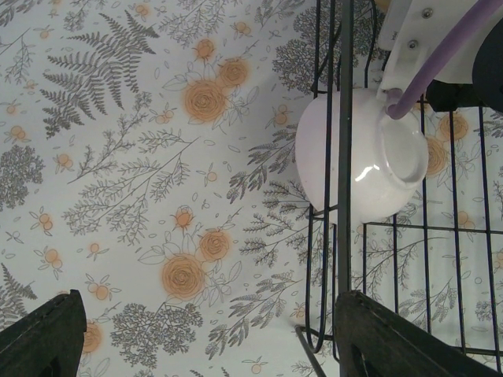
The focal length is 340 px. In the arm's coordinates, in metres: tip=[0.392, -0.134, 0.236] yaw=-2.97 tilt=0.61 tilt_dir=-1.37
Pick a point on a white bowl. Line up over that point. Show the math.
White bowl: at (388, 158)
Going straight down, the gripper lands at: (214, 265)
Error right in the picture ≈ 0.117 m
Error up in the picture ≈ 0.074 m
Picture right, in the arm's axes = (cos(yaw), sin(yaw)) = (cos(-2.97), sin(-2.97)) = (-0.985, -0.171)
Picture up, in the arm's axes = (-sin(yaw), cos(yaw)) = (0.171, -0.985)
Move = error right × picture right + error up × picture up = 0.117 × (-0.985, -0.171) + 0.074 × (0.171, -0.985) = (-0.103, -0.093) m
Target = tip + move = (0.392, -0.134) + (-0.103, -0.093) = (0.289, -0.227) m
Length of the move = √((-0.103)² + (-0.093)²) = 0.139 m
Lined up already (within 0.02 m)? 0.139 ≥ 0.02, so no
